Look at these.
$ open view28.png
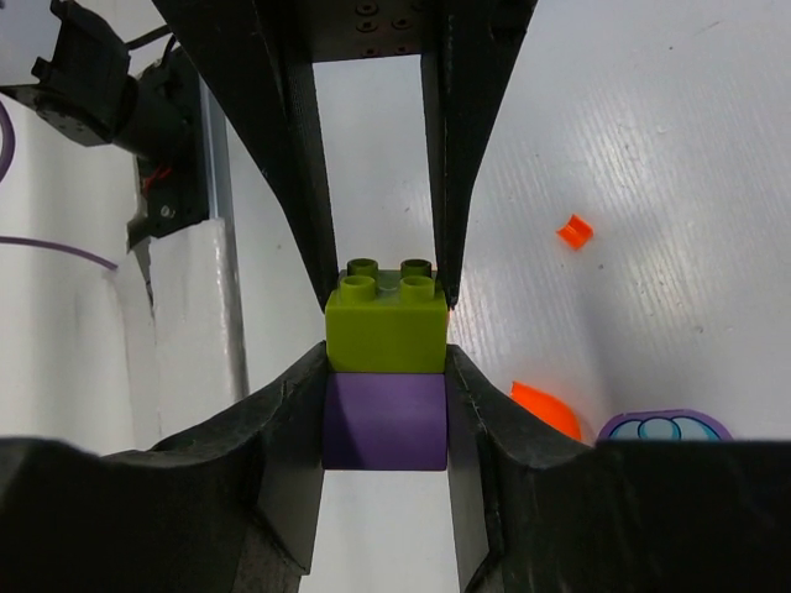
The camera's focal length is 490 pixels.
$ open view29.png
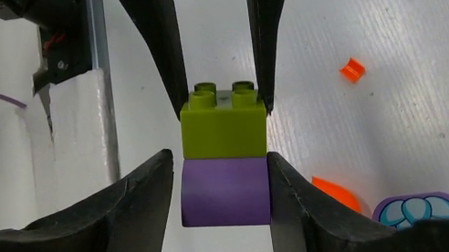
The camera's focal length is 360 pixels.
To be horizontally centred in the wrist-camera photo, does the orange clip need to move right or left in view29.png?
left

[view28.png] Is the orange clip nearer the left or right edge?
right

